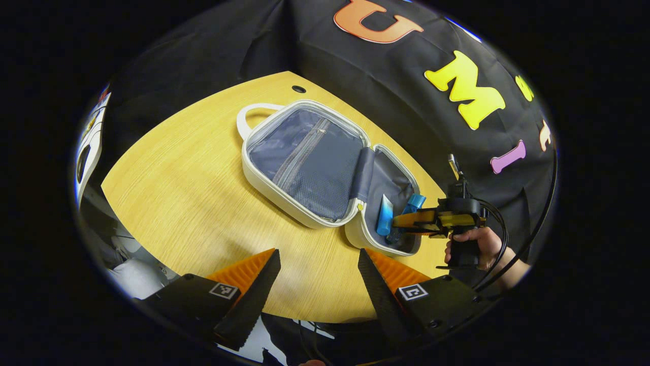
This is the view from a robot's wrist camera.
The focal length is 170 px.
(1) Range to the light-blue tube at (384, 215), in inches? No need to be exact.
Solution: approx. 14 in
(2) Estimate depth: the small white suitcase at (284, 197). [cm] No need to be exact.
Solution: approx. 22 cm
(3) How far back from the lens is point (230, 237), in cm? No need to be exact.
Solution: approx. 19 cm
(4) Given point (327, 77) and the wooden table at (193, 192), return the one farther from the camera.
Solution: point (327, 77)
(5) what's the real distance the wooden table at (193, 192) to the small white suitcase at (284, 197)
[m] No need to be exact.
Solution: approx. 0.14 m
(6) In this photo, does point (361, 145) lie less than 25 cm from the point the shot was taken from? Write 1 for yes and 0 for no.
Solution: 0
